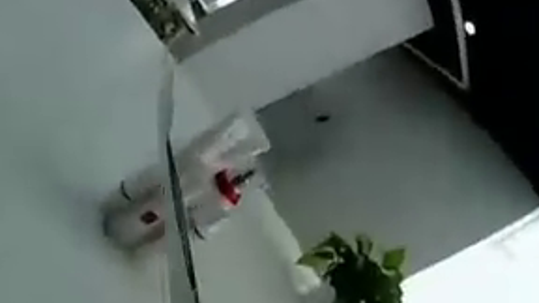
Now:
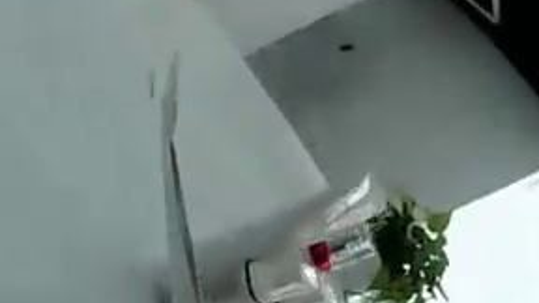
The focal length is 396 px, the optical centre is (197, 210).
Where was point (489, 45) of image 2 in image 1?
[459, 111]
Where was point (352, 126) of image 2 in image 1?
[326, 192]
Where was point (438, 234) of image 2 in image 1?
[395, 271]
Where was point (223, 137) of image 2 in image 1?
hidden
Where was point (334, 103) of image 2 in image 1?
[308, 171]
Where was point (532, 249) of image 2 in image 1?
[502, 300]
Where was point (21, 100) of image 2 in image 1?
[32, 73]
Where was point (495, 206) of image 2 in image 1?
[464, 262]
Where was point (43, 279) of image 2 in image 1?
[31, 165]
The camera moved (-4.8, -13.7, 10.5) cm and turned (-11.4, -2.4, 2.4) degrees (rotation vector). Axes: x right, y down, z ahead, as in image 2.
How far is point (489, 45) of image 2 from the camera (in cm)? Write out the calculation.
Same point in image 1: (459, 111)
Lens distortion: too large to triangulate
Depth by eye: about 232.7 cm
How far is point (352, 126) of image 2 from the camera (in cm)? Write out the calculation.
Same point in image 1: (326, 192)
Lens distortion: too large to triangulate
Depth by eye: about 275.3 cm
